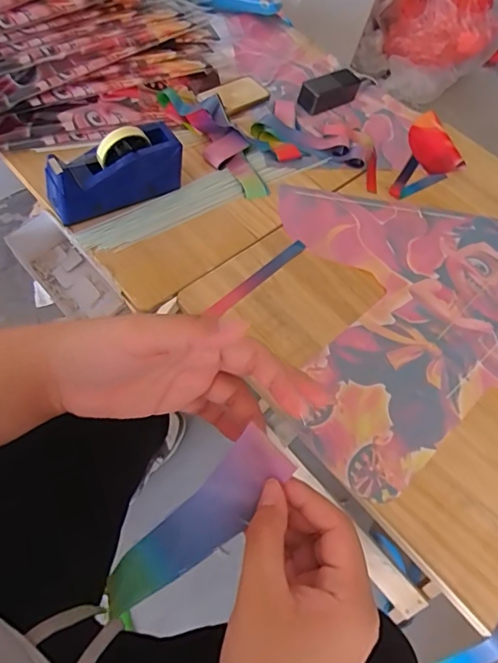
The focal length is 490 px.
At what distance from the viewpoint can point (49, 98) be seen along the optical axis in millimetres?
776

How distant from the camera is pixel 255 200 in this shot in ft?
2.68

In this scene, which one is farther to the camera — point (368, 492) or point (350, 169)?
point (350, 169)

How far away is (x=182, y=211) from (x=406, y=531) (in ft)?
1.80

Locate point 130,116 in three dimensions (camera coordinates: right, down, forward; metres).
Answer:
(-0.213, -0.389, 0.835)

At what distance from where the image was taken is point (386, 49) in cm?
185.2

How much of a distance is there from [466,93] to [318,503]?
2.12 metres

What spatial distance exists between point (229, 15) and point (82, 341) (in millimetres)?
1059

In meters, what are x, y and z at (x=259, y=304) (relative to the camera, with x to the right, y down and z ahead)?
(0.015, -0.044, 0.723)

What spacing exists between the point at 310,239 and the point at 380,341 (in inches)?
8.00

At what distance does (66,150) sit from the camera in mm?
795

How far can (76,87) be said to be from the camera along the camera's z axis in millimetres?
801

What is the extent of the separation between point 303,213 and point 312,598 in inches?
25.89

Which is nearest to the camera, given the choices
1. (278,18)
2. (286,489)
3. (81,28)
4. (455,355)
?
(286,489)

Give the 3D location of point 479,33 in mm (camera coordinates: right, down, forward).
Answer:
(890, -1153, 1789)

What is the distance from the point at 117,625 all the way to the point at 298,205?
25.39 inches

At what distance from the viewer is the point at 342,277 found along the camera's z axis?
77.4 cm

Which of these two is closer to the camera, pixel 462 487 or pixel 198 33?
pixel 462 487

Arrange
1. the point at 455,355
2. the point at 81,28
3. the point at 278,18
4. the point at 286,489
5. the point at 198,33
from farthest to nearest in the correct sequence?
the point at 278,18 → the point at 198,33 → the point at 81,28 → the point at 455,355 → the point at 286,489

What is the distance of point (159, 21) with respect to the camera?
35.06 inches

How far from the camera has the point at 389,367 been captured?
0.72 meters

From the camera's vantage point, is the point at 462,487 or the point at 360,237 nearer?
the point at 462,487

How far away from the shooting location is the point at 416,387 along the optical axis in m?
0.71
